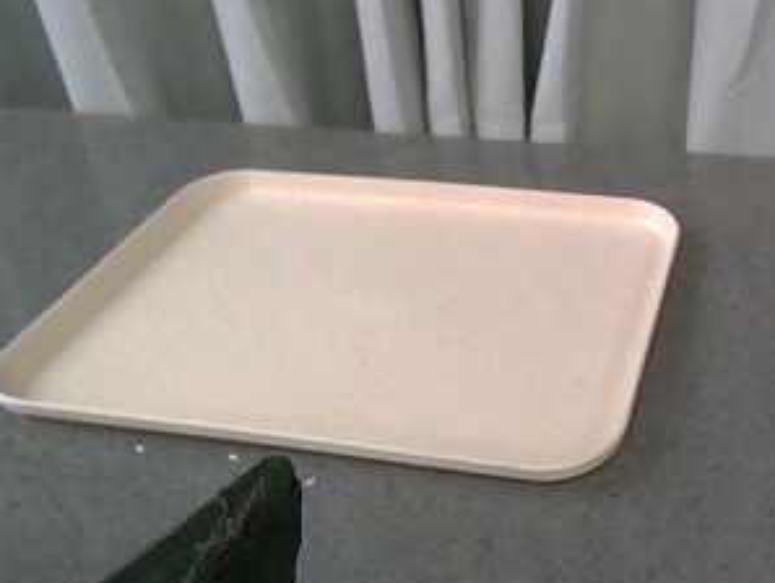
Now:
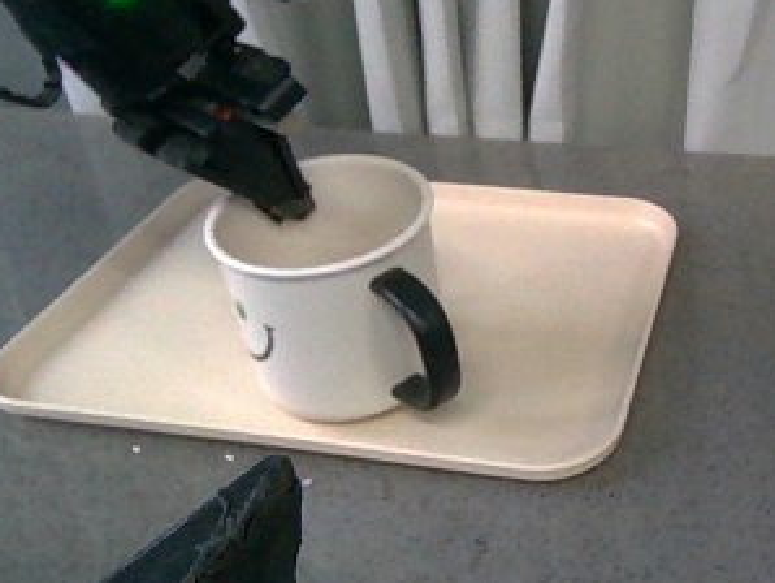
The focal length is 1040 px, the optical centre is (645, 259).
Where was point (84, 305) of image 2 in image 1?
[87, 305]
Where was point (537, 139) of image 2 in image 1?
[538, 139]
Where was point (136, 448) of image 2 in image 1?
[140, 448]
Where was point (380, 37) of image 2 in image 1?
[383, 38]
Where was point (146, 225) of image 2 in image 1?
[149, 224]
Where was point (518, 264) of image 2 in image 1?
[520, 264]
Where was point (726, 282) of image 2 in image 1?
[728, 283]
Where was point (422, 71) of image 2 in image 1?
[424, 71]
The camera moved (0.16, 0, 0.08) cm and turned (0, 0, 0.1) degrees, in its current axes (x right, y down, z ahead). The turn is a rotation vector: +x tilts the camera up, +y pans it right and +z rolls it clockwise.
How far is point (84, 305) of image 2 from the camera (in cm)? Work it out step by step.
In image 1: (87, 305)
Lens distortion: small
With the camera's turn undone = (87, 305) rotated by (0, 0, -0.1) degrees = (87, 306)
Parallax in x = 87 − 84 = 3 px, too small to triangulate
Depth by eye ≈ 54.3 cm
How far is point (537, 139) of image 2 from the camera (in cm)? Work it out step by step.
In image 1: (538, 139)
Lens distortion: small
With the camera's turn undone = (538, 139) rotated by (0, 0, -0.1) degrees = (538, 139)
Parallax in x = 538 − 537 = 1 px, too small to triangulate
Depth by eye ≈ 71.9 cm
